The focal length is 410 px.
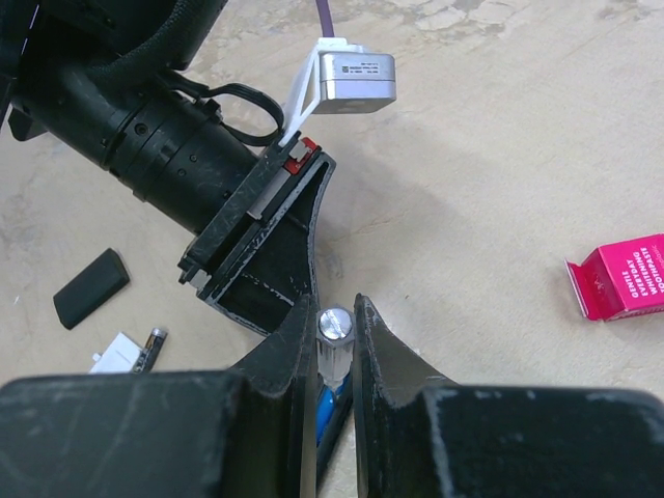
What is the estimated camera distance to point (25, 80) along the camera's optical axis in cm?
17.5

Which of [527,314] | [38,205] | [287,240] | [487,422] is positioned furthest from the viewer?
[38,205]

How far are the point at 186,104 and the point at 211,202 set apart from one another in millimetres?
50

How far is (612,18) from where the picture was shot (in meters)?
0.326

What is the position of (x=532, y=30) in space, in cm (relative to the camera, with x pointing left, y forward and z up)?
(-16.2, 34.0, 19.0)

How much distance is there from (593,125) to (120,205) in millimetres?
392

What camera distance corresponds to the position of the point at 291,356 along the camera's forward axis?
89 mm

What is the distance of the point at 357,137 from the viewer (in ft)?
1.102

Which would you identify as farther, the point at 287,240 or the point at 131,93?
the point at 287,240

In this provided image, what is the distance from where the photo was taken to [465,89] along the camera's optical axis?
33.0 cm

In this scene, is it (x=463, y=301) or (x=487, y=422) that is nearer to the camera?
(x=487, y=422)

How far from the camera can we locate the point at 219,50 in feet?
1.420

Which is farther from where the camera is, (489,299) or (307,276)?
(489,299)

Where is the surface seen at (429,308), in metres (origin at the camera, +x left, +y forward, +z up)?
(-0.057, 0.262, -0.034)

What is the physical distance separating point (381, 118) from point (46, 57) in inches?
9.14

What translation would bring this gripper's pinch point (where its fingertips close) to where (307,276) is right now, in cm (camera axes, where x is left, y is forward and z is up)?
(1.7, 8.0, 0.6)

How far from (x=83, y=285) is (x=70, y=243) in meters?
0.060

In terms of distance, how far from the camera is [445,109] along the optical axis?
0.327 metres

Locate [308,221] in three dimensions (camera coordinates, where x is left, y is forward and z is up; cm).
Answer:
(1.7, 21.9, 1.8)

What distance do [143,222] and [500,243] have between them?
0.289 meters

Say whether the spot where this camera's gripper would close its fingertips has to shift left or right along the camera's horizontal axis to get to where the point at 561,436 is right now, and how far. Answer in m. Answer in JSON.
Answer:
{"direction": "right", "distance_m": 0.019}

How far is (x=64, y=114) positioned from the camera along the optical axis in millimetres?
182

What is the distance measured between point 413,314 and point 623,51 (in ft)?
0.864

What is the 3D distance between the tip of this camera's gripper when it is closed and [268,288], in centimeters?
7.9

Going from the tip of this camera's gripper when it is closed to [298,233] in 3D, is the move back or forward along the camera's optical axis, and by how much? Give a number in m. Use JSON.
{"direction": "forward", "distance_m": 0.071}

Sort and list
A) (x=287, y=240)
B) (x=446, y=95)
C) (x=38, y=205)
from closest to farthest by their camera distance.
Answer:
(x=287, y=240) → (x=446, y=95) → (x=38, y=205)

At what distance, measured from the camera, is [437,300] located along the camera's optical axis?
26.3 cm
